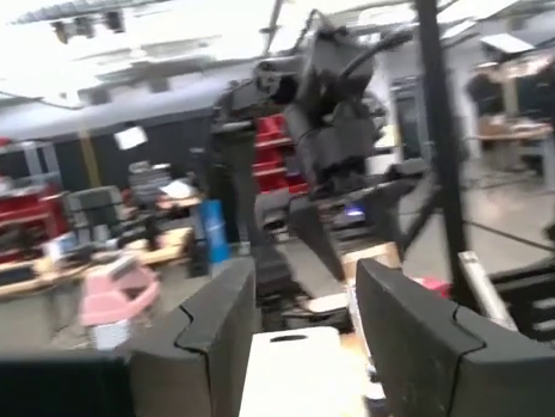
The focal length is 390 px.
**How far is the spot at pixel (220, 308) from where the picture was taken (metres)?**
0.07

**Estimate how far the spot at pixel (220, 308) lies from the spot at pixel (517, 14) in the physical scene. I need it in metres.**
6.14

**What's the camera depth reading for the spot at pixel (517, 14) (metres)?**
4.84

**Check whether the spot at pixel (133, 226) lies at a greater depth than the spot at pixel (100, 100).**
No

